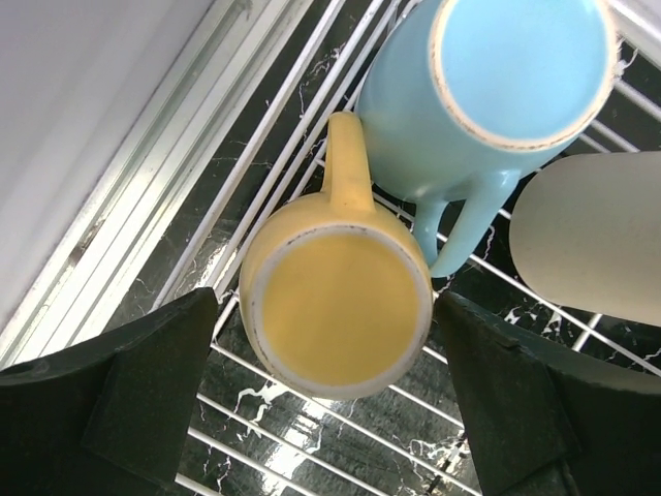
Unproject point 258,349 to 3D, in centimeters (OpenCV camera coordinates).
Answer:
(-2.3, 3.0, 12.4)

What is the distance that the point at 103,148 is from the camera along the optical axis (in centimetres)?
25.9

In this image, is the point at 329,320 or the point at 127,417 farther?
the point at 329,320

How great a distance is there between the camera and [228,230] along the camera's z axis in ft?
0.790

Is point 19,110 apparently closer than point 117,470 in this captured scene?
No

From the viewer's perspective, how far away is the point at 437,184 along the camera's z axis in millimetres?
157

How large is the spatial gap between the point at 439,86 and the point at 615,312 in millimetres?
144

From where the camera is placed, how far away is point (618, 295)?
0.166 metres

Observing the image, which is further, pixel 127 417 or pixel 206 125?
pixel 206 125

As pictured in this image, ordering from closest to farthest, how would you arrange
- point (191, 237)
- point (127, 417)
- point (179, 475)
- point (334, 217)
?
point (127, 417) < point (179, 475) < point (334, 217) < point (191, 237)

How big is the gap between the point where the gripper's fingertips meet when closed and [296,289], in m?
0.031

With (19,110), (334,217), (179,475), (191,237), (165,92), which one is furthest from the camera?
(165,92)

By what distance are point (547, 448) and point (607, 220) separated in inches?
5.54

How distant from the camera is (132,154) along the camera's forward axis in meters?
0.276

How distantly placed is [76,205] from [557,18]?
0.938 ft

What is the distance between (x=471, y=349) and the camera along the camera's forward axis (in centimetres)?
9.2

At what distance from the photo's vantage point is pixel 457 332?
0.339 feet

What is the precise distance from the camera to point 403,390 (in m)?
0.258

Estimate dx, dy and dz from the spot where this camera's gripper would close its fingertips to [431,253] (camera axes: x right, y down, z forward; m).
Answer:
(0.051, -0.018, 0.050)

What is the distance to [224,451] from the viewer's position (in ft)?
0.822

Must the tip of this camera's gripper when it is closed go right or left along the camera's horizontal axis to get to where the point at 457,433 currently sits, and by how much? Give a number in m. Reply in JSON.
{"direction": "right", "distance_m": 0.031}

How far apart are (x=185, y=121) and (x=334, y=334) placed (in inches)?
8.25

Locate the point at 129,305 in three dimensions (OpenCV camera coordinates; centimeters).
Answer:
(-12.2, 3.2, 24.1)

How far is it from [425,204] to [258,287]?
0.352 feet

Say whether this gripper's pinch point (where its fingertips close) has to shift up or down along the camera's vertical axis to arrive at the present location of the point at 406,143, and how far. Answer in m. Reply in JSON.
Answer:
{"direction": "up", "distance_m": 0.058}

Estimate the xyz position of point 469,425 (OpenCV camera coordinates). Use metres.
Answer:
(0.029, 0.037, 0.086)

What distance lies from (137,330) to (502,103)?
0.116 metres
